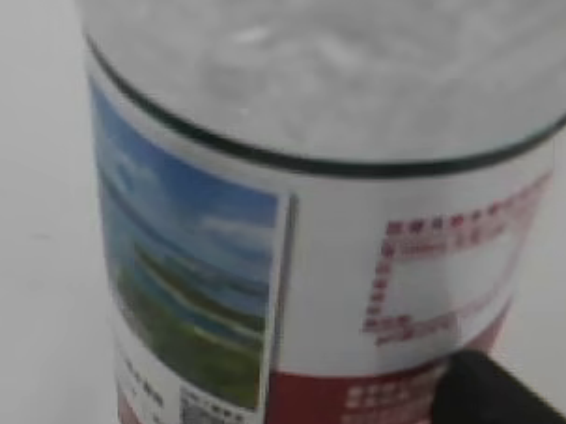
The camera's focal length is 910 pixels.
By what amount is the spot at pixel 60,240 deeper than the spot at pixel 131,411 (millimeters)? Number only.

93

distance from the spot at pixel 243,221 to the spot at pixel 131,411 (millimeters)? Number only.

64

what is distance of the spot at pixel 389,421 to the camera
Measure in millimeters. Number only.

128

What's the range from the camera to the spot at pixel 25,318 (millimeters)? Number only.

224

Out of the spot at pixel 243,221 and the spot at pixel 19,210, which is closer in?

spot at pixel 243,221

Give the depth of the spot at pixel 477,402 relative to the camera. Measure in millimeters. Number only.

108

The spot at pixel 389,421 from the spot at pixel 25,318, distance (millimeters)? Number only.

124

